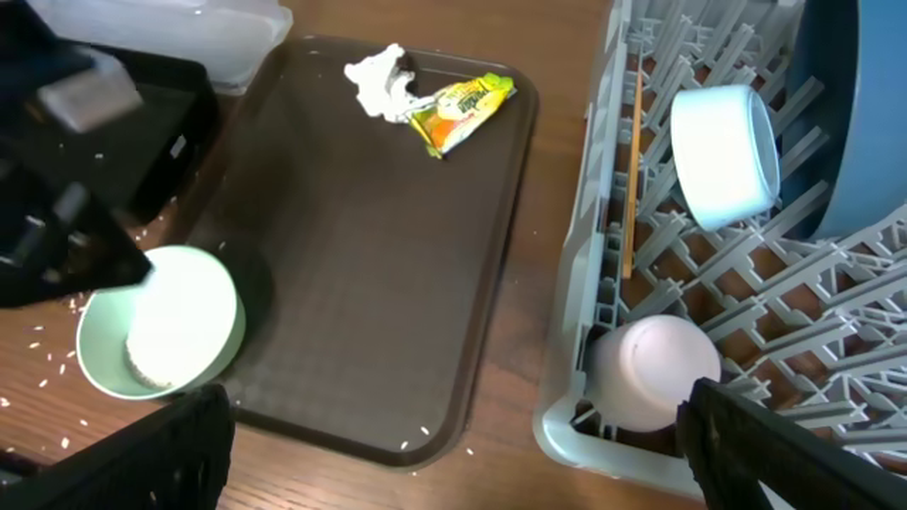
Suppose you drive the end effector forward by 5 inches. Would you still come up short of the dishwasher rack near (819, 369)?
Yes
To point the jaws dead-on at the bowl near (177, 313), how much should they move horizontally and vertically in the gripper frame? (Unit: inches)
Left 8.9 inches, then down 5.1 inches
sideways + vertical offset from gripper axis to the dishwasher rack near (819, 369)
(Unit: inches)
Right 11.1 inches, then down 6.1 inches
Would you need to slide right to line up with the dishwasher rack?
Yes
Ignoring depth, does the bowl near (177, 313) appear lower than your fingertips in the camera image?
No
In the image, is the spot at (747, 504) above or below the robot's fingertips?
Below
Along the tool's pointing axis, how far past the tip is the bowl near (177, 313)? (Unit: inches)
Roughly 9.8 inches
